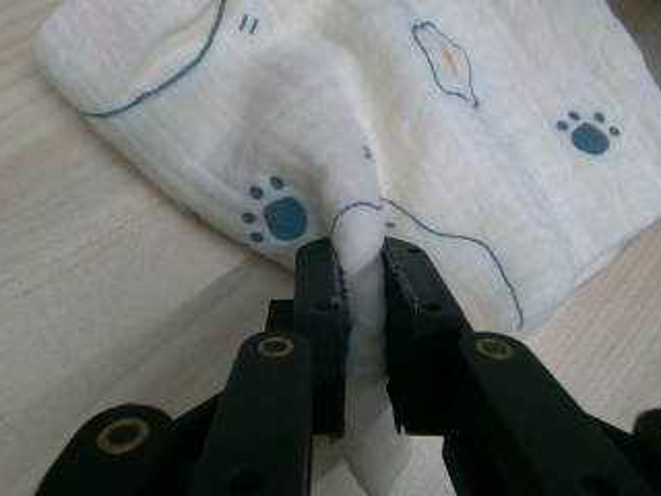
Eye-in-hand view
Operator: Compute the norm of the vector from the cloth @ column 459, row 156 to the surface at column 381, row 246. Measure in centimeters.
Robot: 3.1 cm
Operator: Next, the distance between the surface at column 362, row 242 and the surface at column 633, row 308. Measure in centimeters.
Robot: 9.9 cm
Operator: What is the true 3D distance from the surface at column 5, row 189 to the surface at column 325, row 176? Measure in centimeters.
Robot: 8.0 cm
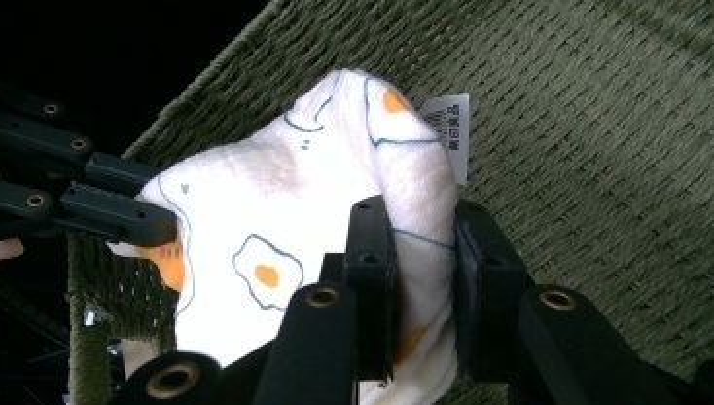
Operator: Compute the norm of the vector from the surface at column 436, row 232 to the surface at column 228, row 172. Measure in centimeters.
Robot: 9.8 cm
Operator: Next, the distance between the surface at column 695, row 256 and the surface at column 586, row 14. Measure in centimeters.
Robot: 16.3 cm
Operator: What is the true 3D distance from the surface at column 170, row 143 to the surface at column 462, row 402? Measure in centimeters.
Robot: 23.1 cm
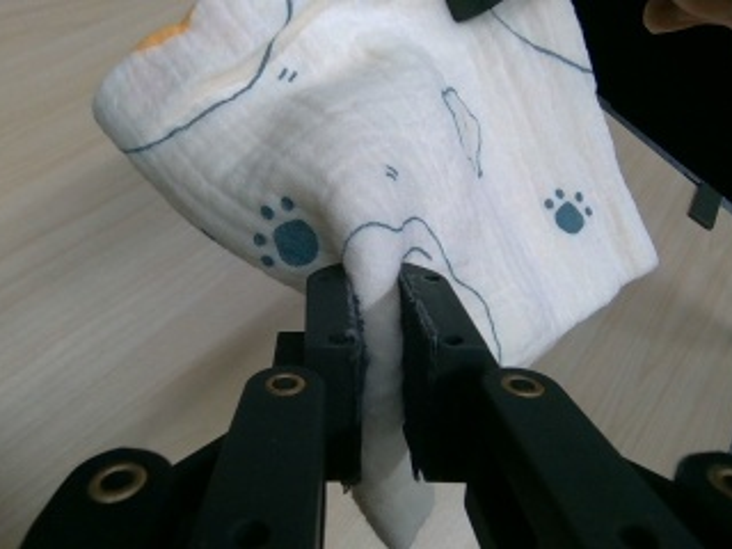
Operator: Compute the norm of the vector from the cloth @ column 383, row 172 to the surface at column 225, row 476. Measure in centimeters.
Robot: 6.3 cm
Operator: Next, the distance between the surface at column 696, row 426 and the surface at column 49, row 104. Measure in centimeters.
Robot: 44.0 cm
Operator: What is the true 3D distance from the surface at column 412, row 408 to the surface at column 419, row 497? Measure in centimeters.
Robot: 1.8 cm
